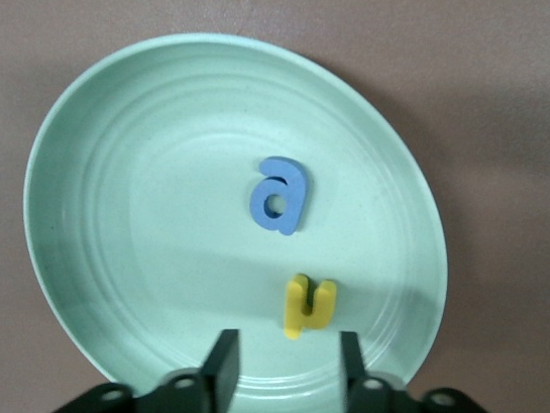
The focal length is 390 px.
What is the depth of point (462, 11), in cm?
15.1
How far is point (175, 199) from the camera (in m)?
0.20
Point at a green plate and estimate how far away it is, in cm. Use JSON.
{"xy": [109, 171], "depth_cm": 19.4}
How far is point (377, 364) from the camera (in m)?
0.19
